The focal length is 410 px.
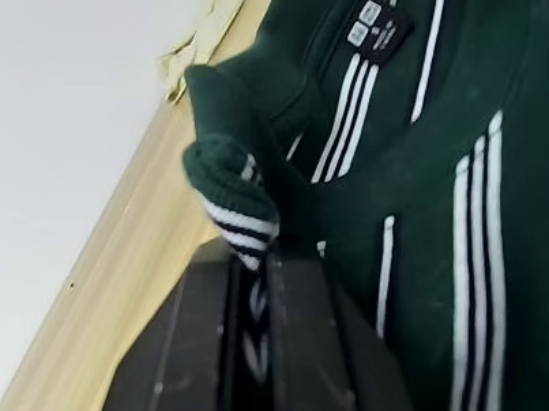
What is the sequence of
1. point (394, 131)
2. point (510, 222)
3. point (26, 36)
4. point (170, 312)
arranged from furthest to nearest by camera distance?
point (26, 36), point (394, 131), point (510, 222), point (170, 312)

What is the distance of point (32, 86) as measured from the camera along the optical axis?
0.504m

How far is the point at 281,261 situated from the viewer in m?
0.066

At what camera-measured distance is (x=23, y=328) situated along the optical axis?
1.718ft

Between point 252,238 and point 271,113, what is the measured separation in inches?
2.43

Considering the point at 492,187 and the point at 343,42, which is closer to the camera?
the point at 492,187

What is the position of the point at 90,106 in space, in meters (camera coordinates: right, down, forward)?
(-0.252, -0.135, 0.544)

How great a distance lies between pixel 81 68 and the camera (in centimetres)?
53.3

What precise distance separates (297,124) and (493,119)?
50 millimetres

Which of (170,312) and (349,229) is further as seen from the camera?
(349,229)

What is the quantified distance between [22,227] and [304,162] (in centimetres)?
51.4

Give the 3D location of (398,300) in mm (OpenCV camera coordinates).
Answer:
(25, 19, 86)

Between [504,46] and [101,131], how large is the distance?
1.800 ft

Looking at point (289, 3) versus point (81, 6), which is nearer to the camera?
point (289, 3)

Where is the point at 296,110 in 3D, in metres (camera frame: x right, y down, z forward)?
(0.006, -0.028, 0.121)

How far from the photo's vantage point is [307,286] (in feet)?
0.206

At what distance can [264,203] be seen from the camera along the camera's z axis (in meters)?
0.070

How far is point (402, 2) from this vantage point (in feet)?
0.392

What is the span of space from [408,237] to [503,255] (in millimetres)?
17

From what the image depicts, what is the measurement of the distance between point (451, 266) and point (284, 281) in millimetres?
38

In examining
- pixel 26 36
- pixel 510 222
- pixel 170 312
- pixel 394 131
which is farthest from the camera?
pixel 26 36

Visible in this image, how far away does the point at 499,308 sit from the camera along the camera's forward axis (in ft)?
0.253

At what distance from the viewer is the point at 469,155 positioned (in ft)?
0.298
